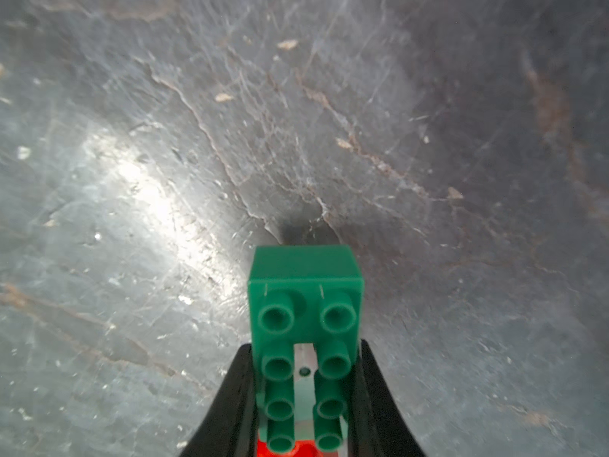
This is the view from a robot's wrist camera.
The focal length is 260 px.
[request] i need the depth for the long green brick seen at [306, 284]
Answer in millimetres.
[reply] About 71 millimetres
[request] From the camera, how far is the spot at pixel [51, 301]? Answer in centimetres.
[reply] About 9.7 centimetres
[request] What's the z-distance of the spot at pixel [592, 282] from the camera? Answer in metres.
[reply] About 0.121 metres
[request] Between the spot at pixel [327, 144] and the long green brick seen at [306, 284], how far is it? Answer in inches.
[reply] About 1.7 inches
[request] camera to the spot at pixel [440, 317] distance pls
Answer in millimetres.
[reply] About 120 millimetres
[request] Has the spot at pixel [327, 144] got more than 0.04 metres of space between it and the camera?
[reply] Yes
